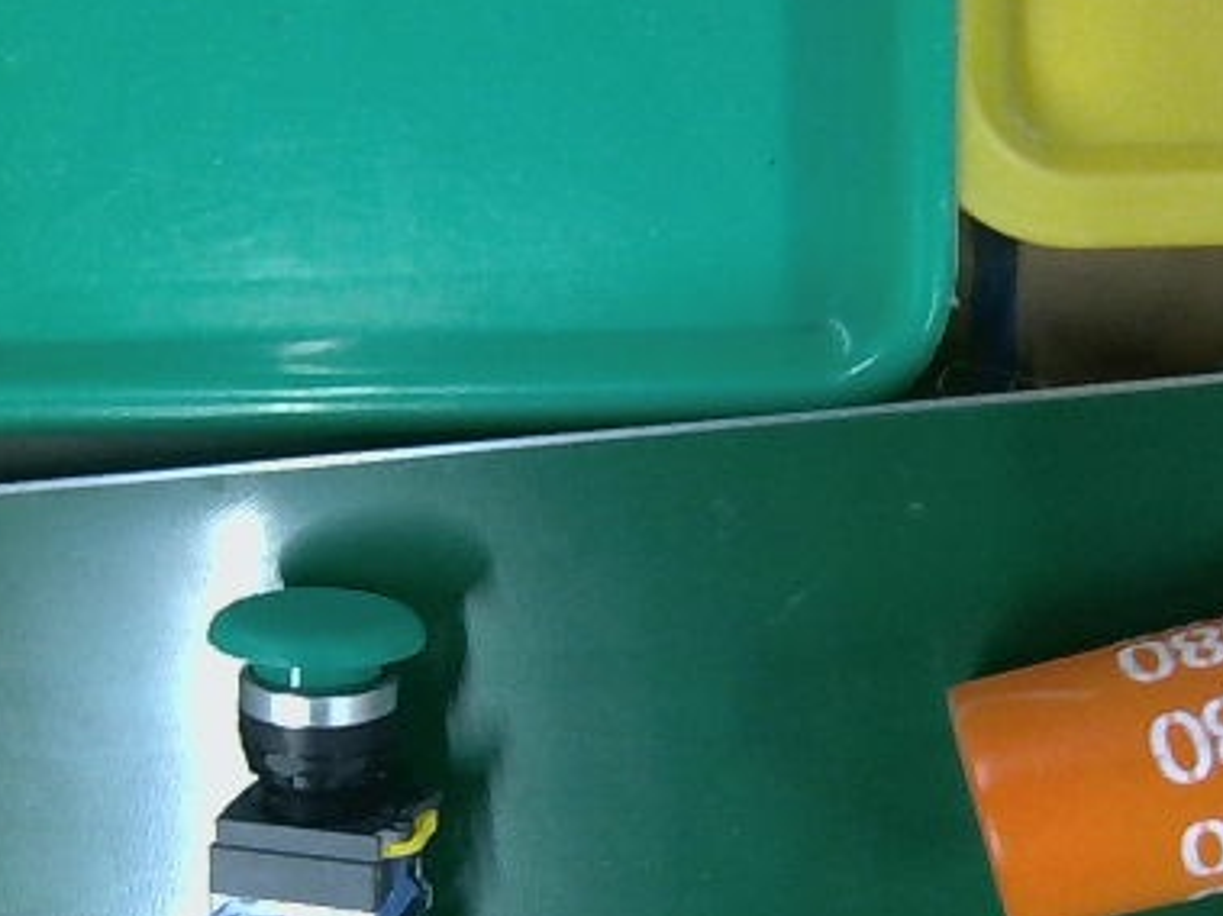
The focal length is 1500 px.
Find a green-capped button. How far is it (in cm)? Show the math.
Position in the image: (301, 640)
Edge pixels: (211, 640), (424, 640)
Size in the image = 424 - 211 = 213 px
Actual size ≈ 3.7 cm
Distance from the camera = focal length * actual size / size in the image = 1500 * 3.7 / 213 = 26.1 cm
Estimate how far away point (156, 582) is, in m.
0.294
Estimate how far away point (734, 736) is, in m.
0.288
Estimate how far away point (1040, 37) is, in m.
0.321
